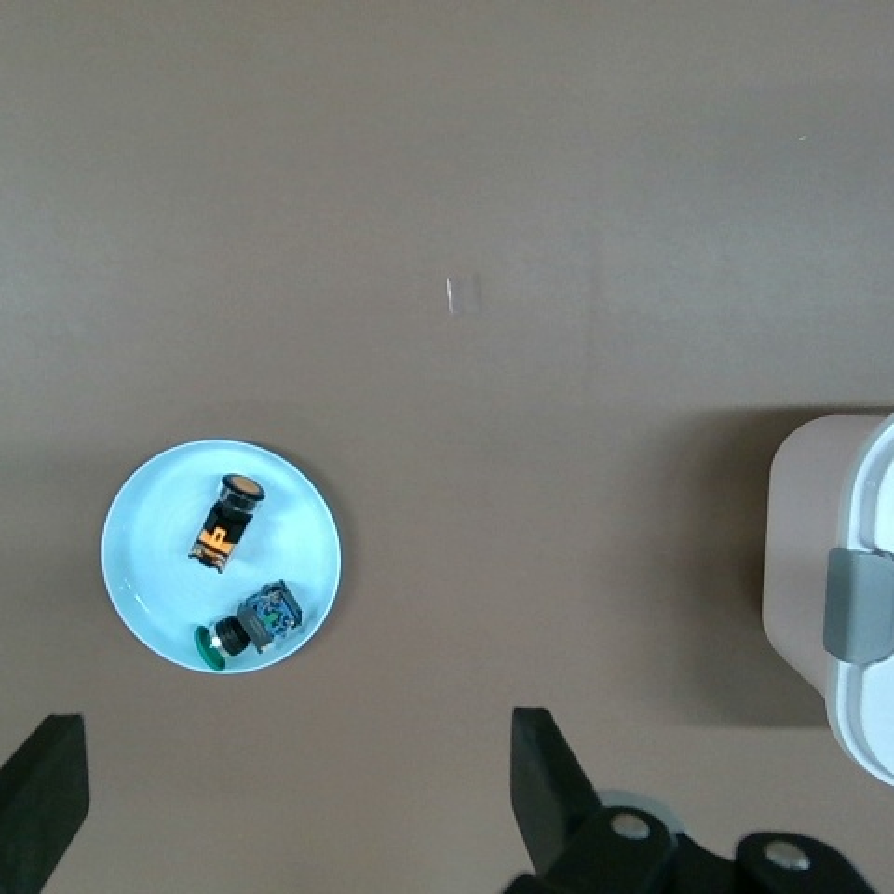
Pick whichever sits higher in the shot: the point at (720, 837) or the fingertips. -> the fingertips
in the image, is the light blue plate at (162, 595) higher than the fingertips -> yes
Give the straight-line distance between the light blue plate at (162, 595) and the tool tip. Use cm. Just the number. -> 43.8
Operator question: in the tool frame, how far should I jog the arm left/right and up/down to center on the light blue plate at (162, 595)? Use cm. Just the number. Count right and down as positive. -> [-13.9, 8.5]
